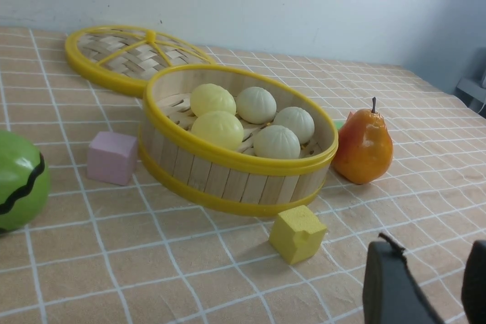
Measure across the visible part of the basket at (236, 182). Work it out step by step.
Real span ≈ 19.5 cm
Edge pixels: (145, 111), (326, 172)
Span in the image = √((326 - 145)² + (172 - 111)²) = 191 px
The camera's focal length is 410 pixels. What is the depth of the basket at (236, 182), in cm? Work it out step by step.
Distance = focal length × real span / span in the image = 410 × 19.5 / 191 = 41.9 cm
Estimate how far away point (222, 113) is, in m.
0.43
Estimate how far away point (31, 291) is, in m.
0.27
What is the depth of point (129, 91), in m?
0.53
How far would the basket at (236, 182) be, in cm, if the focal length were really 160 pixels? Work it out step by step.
Distance = focal length × real span / span in the image = 160 × 19.5 / 191 = 16.3 cm
